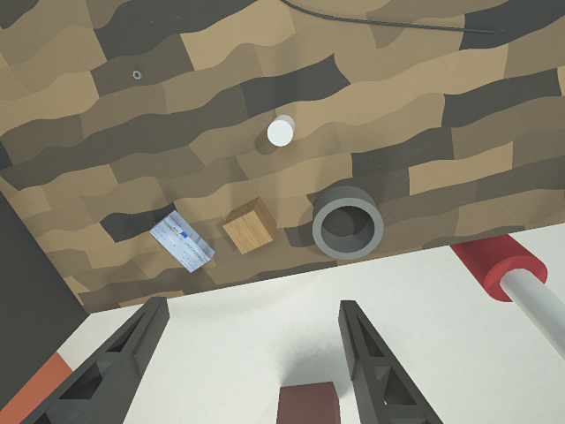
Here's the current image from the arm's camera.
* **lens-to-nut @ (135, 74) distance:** 407 millimeters
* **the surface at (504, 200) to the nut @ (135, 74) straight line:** 553 millimeters
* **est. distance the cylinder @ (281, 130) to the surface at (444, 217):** 285 millimeters
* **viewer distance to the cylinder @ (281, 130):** 369 millimeters
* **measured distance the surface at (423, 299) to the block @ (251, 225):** 1226 millimeters
